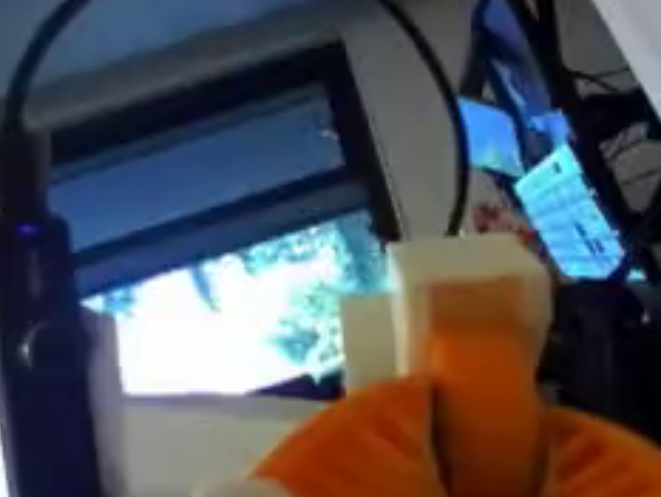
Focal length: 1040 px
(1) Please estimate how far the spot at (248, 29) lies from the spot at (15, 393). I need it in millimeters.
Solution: 1218mm.
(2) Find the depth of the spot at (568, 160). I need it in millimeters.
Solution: 674mm.
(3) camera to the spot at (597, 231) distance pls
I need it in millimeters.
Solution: 685mm.
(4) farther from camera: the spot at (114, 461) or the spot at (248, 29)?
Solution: The spot at (248, 29).
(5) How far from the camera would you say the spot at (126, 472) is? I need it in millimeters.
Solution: 362mm.
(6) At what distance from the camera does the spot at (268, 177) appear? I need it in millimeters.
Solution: 1619mm.
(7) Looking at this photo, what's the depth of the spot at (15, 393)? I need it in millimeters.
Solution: 348mm.
